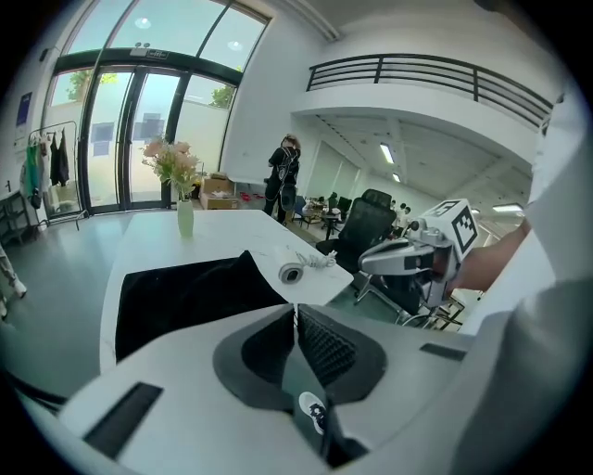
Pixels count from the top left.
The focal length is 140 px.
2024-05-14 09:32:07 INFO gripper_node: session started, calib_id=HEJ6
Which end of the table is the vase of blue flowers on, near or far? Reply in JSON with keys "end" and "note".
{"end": "far", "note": "the flowers are pale pink, not blue"}

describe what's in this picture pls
A fisheye view from a gripper over a white table with black cloth, a white corded device and a vase of flowers, in a bright room with glass doors, an office chair, a person in dark clothes and another handheld gripper on the right.

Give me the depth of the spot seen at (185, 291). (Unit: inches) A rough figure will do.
10

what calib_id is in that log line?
The calib_id is HEJ6.

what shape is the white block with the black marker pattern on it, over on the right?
Roughly a cube

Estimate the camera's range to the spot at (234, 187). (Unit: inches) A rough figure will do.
86

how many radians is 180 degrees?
180 degrees is pi radians, about 3.1416.

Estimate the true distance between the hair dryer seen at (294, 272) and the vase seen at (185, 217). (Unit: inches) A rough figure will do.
16

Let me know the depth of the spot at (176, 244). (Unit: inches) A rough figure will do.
15

